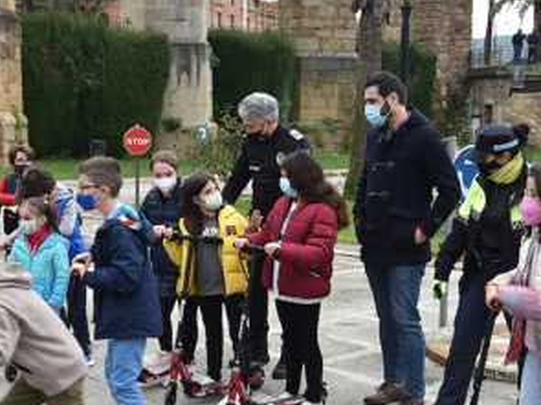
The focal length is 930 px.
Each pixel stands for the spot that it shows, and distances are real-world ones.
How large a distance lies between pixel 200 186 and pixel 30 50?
23.5 metres

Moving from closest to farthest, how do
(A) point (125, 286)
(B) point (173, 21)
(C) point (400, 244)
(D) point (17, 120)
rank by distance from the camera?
(A) point (125, 286), (C) point (400, 244), (D) point (17, 120), (B) point (173, 21)

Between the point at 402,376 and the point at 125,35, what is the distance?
2485 centimetres

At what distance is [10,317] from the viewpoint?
4.06 metres

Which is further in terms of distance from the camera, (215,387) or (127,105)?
(127,105)

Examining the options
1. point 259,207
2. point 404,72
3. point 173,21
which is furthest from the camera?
point 173,21

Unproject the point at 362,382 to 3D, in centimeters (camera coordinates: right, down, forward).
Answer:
(70, 138, 716)

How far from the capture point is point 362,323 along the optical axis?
9.25 m

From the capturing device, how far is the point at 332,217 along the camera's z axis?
586cm

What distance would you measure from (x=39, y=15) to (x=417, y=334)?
25019 mm

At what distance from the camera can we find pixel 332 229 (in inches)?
231

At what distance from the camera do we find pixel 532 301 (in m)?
4.10

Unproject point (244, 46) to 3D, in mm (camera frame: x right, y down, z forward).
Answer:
(-899, -5453, 32815)

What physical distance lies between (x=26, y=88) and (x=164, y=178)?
23.3 meters

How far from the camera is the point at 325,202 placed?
19.5 ft

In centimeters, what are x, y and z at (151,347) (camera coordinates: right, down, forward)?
(-103, 126, 808)

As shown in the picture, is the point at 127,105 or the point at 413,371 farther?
the point at 127,105

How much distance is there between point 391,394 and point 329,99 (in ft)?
92.7

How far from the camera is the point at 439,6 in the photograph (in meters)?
38.2

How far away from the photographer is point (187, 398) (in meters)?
6.55

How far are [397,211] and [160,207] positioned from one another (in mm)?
1802

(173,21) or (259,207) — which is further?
(173,21)

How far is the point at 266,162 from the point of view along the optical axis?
6.94m
